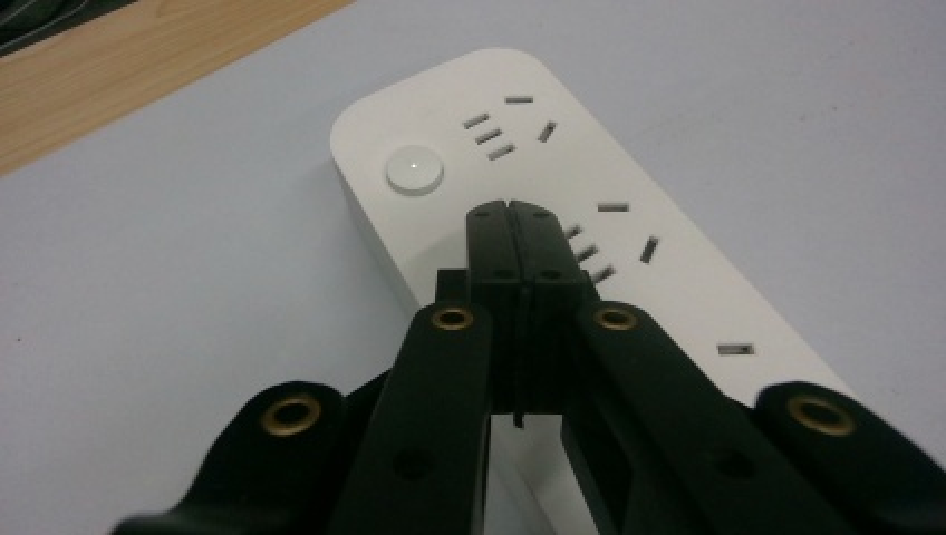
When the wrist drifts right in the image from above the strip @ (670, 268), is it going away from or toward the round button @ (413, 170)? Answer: away from
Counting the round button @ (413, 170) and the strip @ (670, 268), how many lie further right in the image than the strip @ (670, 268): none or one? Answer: none
